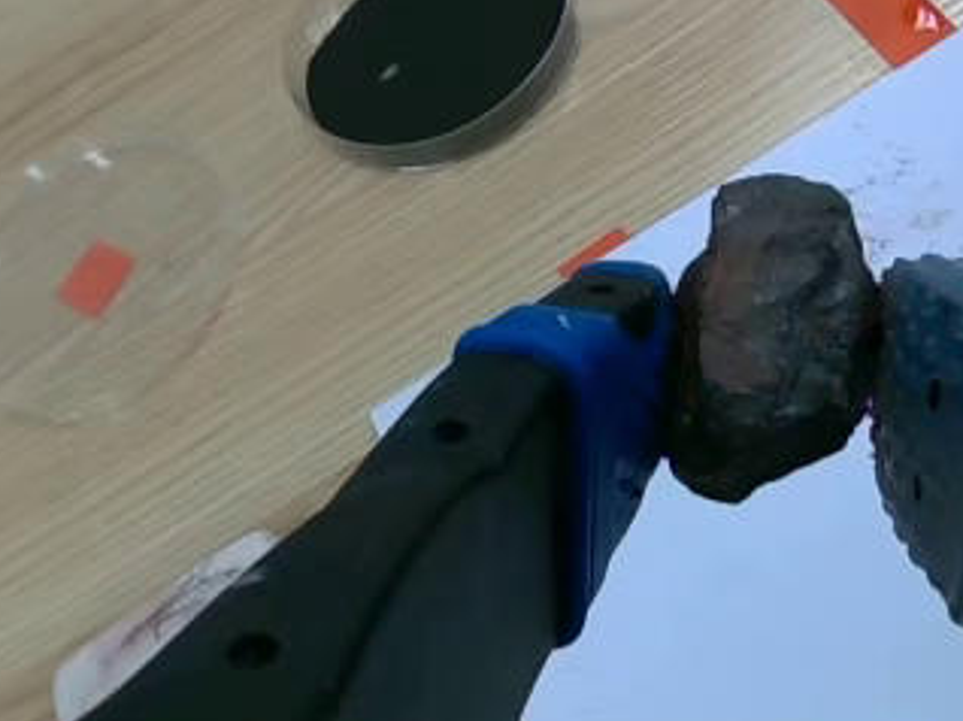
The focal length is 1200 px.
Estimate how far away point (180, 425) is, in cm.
31.5
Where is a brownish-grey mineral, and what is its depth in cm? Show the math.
Pixel: (782, 295)
Edges: (765, 483), (789, 178)
Apparent span = sqrt((789 - 765)^2 + (483 - 178)^2) = 306 px
Actual span ≈ 3.4 cm
Distance = focal length * actual span / apparent span = 1200 * 3.4 / 306 = 13.3 cm
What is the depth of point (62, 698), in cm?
27.5
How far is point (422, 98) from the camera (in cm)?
34.1
